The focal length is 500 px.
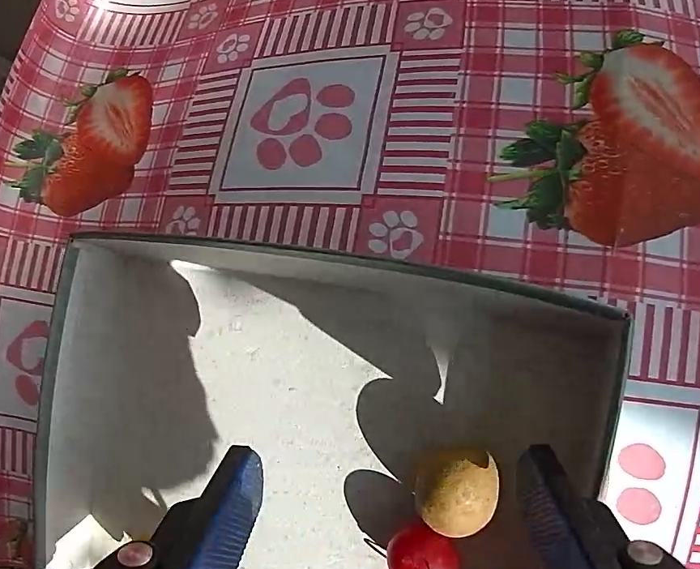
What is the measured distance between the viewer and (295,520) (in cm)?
16.6

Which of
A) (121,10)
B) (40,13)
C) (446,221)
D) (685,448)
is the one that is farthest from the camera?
(121,10)

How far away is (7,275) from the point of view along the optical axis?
222mm

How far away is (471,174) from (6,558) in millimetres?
313

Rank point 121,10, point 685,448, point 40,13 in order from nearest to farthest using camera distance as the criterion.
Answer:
point 685,448 → point 40,13 → point 121,10

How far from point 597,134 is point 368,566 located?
6.78 inches

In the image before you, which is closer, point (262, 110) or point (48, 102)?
point (262, 110)

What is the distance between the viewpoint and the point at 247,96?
21.7cm

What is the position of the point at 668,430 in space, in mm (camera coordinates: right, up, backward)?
(101, -45, -130)

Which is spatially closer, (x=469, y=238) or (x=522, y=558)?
(x=522, y=558)

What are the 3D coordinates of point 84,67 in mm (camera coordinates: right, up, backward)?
(-157, 130, -244)

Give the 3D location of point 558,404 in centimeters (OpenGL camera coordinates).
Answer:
(6.4, -3.7, -14.2)

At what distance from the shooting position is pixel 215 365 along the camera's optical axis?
0.625 feet

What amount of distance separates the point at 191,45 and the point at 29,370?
194 mm

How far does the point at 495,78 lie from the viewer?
17.4 centimetres

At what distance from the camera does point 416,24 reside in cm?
19.2

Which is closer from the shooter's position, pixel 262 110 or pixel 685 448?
pixel 685 448

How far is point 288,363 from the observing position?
179 mm

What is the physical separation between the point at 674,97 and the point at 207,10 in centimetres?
23.7

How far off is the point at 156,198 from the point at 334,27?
11.5 centimetres

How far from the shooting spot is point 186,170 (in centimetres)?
22.2

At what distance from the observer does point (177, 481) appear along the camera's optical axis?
7.42 inches

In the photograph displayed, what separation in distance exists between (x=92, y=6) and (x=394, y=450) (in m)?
0.30
